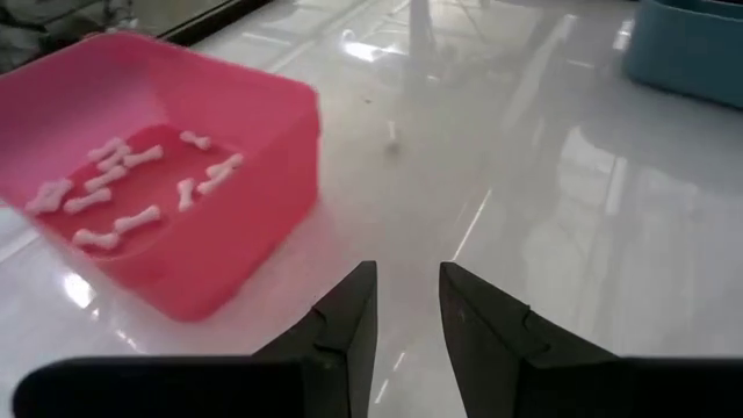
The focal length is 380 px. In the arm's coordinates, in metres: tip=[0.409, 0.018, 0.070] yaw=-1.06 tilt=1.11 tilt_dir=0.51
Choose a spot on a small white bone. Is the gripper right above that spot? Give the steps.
Small white bone: at (76, 204)
Where the gripper would land: (400, 374)
Error right in the image ≈ -0.194 m
Error up in the image ≈ 0.098 m
Image right, in the arm's axes = (cos(yaw), sin(yaw)) = (cos(-1.06), sin(-1.06)) = (0.489, -0.872)
Image up, in the arm's axes = (-sin(yaw), cos(yaw)) = (0.872, 0.489)
Move = error right × image right + error up × image up = -0.194 × (0.489, -0.872) + 0.098 × (0.872, 0.489) = (-0.009, 0.217) m
New position = tip + move = (0.409, 0.018) + (-0.009, 0.217) = (0.400, 0.235) m
Distance to move = √((-0.009)² + 0.217²) = 0.217 m
Lined up (within 0.02 m)? 0.217 ≥ 0.02, so no
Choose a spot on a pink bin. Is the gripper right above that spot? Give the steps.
Pink bin: at (128, 87)
Where the gripper would land: (400, 374)
Error right in the image ≈ -0.187 m
Error up in the image ≈ 0.187 m
Image right, in the arm's axes = (cos(yaw), sin(yaw)) = (cos(-1.06), sin(-1.06)) = (0.489, -0.872)
Image up, in the arm's axes = (-sin(yaw), cos(yaw)) = (0.872, 0.489)
Move = error right × image right + error up × image up = -0.187 × (0.489, -0.872) + 0.187 × (0.872, 0.489) = (0.072, 0.255) m
New position = tip + move = (0.409, 0.018) + (0.072, 0.255) = (0.481, 0.273) m
Distance to move = √(0.072² + 0.255²) = 0.265 m
Lined up (within 0.02 m)? 0.265 ≥ 0.02, so no
